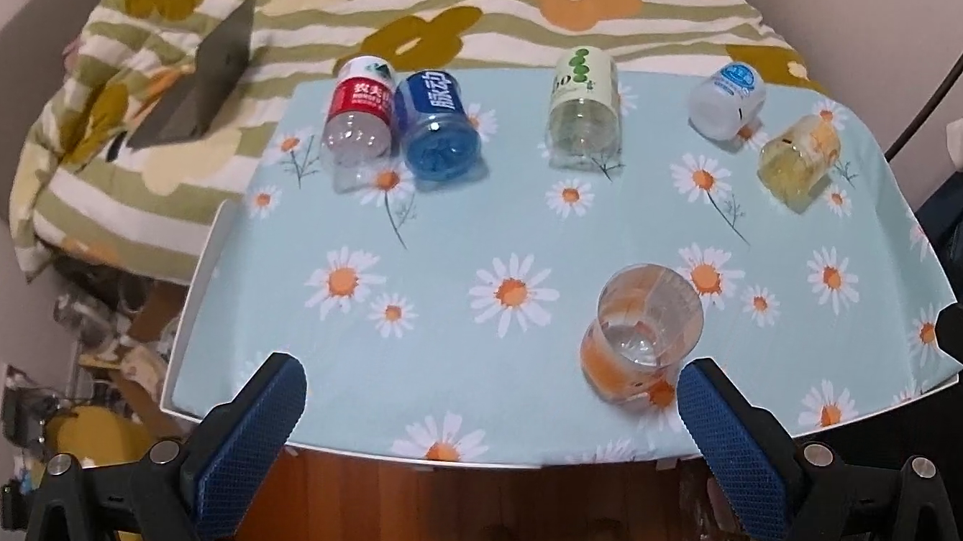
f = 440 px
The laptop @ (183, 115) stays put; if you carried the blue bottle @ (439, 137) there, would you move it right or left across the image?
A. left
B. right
A. left
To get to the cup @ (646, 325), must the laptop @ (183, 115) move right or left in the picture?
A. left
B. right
B. right
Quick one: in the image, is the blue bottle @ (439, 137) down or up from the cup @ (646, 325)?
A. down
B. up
B. up
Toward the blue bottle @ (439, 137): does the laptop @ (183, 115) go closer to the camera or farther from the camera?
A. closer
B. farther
A. closer
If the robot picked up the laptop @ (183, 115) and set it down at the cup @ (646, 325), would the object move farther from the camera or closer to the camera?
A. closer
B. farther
A. closer
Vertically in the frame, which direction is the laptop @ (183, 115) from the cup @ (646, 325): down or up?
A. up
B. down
A. up
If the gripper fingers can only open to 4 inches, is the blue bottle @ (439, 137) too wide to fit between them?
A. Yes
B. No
B. No
